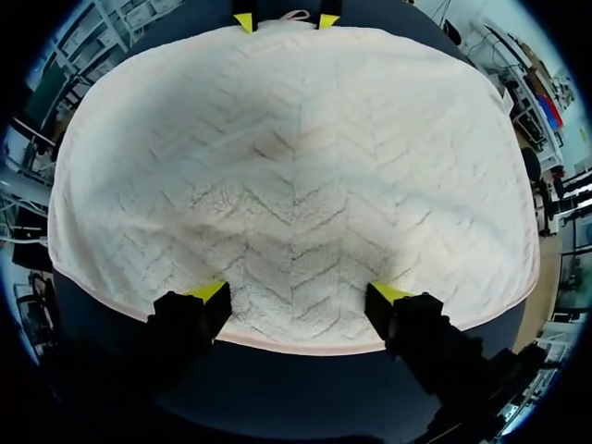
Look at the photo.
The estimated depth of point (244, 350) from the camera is 0.093 m.
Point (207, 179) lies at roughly 0.107 m from the camera.
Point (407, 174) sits 0.110 m from the camera.
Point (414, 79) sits 0.128 m from the camera.
